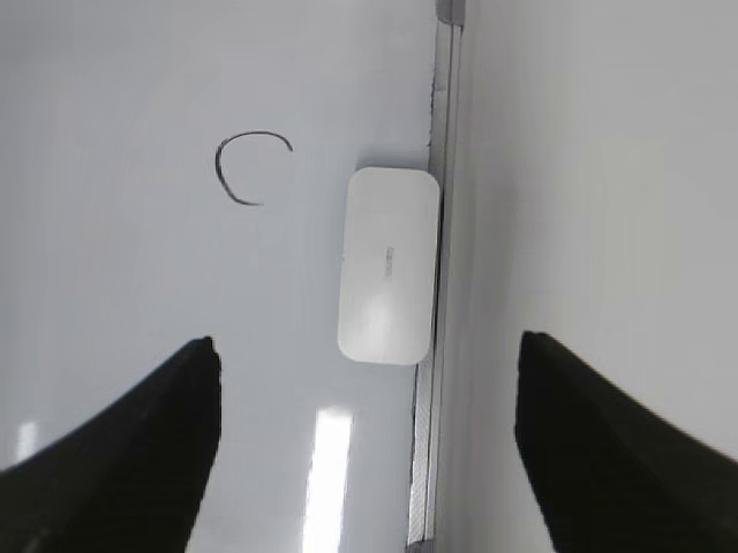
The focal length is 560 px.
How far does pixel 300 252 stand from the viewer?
406 millimetres

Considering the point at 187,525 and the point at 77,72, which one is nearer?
the point at 187,525

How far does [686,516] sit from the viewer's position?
0.062 meters

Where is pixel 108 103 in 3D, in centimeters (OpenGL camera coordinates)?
(-19.4, 11.3, -42.1)

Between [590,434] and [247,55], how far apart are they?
0.396m

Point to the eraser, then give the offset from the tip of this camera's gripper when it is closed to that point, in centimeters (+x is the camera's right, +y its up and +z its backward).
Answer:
(389, 265), offset (1.4, 1.8, -27.7)

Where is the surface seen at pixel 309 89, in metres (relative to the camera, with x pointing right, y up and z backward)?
(-0.045, 0.122, -0.416)

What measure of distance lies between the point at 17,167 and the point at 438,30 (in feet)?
1.067

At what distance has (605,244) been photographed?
40.1cm

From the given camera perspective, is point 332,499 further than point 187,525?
Yes

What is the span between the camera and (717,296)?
1.295 feet

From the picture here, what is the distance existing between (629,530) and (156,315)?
0.381 metres

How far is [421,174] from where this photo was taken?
393 millimetres

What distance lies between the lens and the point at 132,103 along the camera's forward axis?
1.380 ft

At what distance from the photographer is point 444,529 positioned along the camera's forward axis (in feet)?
1.280

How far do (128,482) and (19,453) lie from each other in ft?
1.332

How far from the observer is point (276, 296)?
0.404 metres
